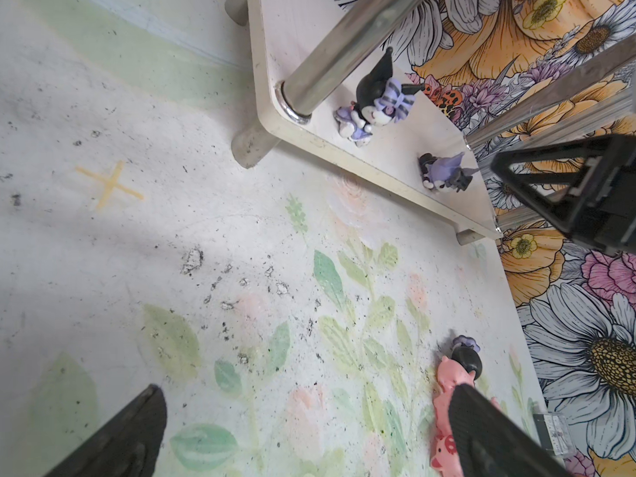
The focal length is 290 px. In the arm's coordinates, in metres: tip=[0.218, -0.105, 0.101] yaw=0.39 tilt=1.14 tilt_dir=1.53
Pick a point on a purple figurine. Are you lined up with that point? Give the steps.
Purple figurine: pixel (383, 102)
Where the gripper would land if it went straight down: (188, 409)
Gap right in the picture ≈ 0.058 m
Gap up in the picture ≈ 0.170 m
Picture right, in the arm's axes = (cos(yaw), sin(yaw)) = (cos(0.39), sin(0.39)) = (0.925, 0.380)
Picture up, in the arm's axes = (-sin(yaw), cos(yaw)) = (-0.380, 0.925)
Move = gap right × picture right + gap up × picture up = 0.058 × (0.925, 0.380) + 0.170 × (-0.380, 0.925) = (-0.011, 0.179) m
New position = tip + move = (0.218, -0.105) + (-0.011, 0.179) = (0.207, 0.074) m
Length of the move = √((-0.011)² + 0.179²) = 0.179 m
Lined up (within 0.02 m)? 0.179 ≥ 0.02, so no
